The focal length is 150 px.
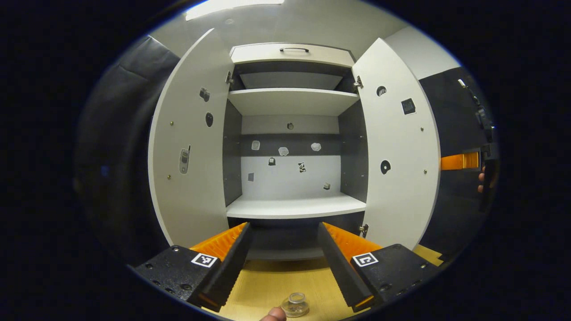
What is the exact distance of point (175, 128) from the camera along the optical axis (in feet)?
0.602

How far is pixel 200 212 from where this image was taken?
0.252 metres

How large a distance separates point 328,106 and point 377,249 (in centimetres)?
61.3

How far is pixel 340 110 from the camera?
58.8cm

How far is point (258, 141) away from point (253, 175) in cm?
18.9

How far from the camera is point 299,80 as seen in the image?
583 mm

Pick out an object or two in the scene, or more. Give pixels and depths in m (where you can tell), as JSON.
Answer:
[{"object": "wooden table", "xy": [268, 285]}, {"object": "small clear bottle", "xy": [296, 304]}, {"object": "cabinet", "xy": [292, 207], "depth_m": 0.462}]

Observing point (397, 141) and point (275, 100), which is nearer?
point (397, 141)

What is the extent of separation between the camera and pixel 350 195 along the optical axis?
0.555 metres

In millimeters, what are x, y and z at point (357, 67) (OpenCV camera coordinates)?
(278, -411, 376)

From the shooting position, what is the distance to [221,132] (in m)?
0.384

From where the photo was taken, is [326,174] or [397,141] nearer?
[397,141]

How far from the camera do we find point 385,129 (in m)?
0.311

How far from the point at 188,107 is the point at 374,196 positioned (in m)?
0.539

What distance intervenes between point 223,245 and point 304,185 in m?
0.597

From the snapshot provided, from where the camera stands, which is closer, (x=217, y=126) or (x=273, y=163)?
(x=217, y=126)

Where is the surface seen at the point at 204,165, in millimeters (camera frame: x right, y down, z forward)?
(-184, 7, 291)

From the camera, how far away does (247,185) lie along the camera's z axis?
25.85 inches
